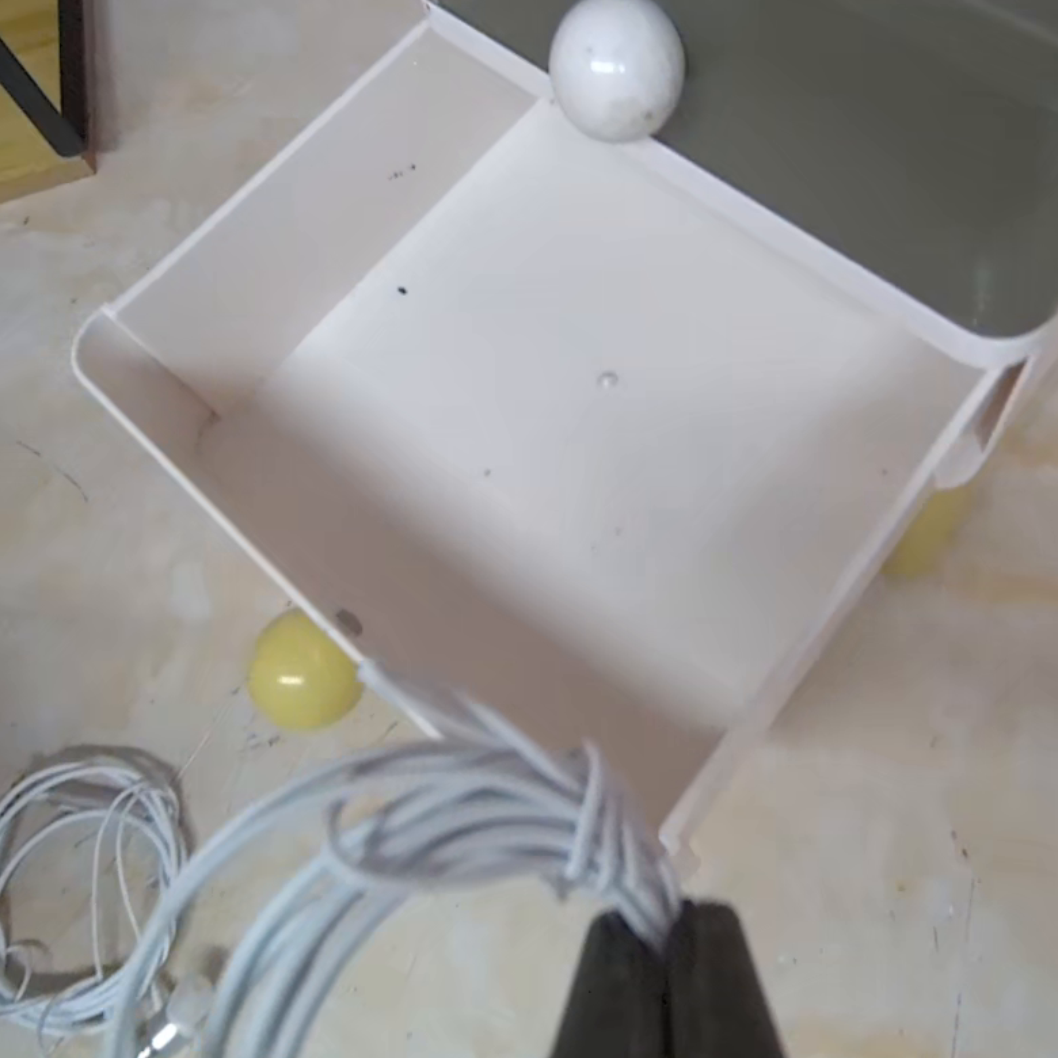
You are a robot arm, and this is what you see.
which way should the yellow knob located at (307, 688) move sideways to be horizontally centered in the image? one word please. Right.
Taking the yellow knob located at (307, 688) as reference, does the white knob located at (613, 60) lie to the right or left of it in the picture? Right.
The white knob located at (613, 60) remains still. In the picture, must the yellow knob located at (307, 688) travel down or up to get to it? Up.
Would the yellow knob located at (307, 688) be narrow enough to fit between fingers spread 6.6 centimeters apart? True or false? True.
